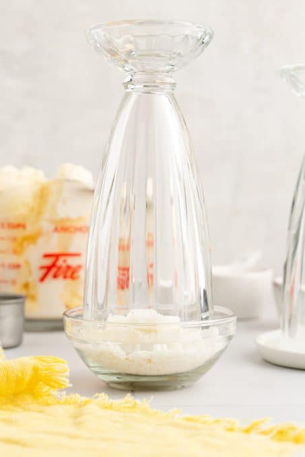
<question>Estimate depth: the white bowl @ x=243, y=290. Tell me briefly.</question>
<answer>The depth of the white bowl @ x=243, y=290 is 85.1 cm.</answer>
